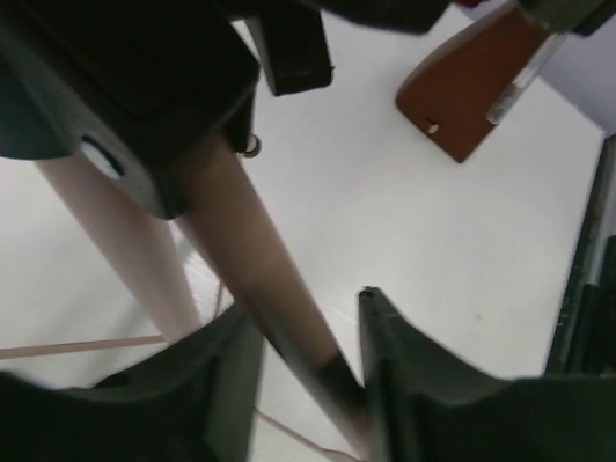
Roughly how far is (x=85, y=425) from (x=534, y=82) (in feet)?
2.291

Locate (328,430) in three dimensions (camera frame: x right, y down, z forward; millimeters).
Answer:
(16, 153, 345)

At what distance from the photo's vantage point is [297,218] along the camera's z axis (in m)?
0.406

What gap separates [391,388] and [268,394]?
0.284 meters

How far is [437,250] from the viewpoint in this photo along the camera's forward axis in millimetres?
446

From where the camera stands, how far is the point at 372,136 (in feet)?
1.552

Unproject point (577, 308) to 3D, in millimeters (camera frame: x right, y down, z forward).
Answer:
(299, 86, 482)

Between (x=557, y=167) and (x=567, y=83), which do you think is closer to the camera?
(x=557, y=167)

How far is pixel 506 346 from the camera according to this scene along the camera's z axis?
0.431 m

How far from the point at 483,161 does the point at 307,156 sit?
0.220 metres

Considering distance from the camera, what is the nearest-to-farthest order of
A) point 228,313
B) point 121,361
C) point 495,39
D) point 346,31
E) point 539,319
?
point 228,313
point 121,361
point 495,39
point 539,319
point 346,31

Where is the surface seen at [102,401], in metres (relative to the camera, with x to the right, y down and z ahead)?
(-0.019, 0.016, 0.043)

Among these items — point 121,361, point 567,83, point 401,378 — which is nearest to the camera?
point 401,378

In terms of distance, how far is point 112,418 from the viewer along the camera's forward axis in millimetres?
46

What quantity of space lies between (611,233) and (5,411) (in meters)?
0.657

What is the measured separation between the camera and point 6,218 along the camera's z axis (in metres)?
0.327

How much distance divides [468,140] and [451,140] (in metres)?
0.019

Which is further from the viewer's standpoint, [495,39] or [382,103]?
[382,103]

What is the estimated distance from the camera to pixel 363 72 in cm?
50.4

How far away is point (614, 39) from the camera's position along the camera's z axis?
22.62 inches

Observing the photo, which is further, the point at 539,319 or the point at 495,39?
the point at 539,319

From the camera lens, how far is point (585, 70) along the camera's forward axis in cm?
62.0

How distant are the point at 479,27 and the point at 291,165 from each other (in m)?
0.215
